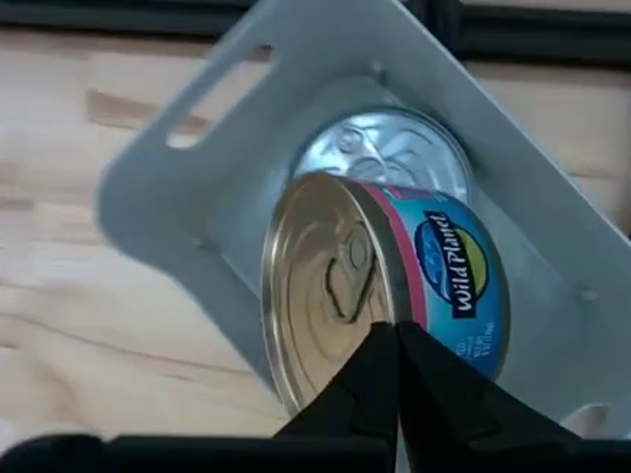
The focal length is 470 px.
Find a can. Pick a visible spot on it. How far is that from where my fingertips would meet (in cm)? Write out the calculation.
Where the fingertips would meet: at (398, 341), depth ≈ 10.9 cm
Can: at (382, 254), depth ≈ 12.3 cm
Ahead = object depth - fingertip depth = 12.3 - 10.9 = 1.4 cm
Right of the fingertips ≈ -0.3 cm
Down from the fingertips ≈ -2.0 cm
Straight-line distance = √(ahead² + right² + down²) = √(1.4² + (-0.3)² + (-2.0)²) = 2.5 cm
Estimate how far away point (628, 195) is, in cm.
22.7
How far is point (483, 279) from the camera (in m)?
0.14
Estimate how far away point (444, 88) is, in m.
0.18
